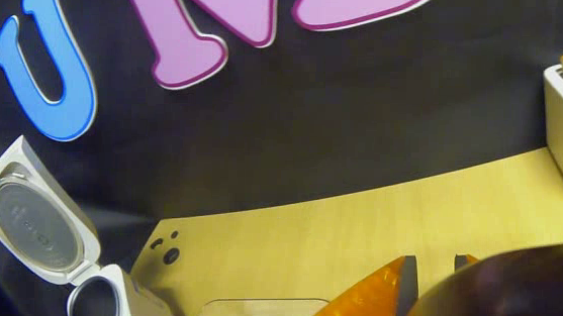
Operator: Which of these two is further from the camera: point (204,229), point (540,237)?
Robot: point (204,229)
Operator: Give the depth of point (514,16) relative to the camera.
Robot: 28.2 centimeters
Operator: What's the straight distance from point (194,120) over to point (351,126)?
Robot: 23.5 centimeters
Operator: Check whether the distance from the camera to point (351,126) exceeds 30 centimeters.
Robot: yep
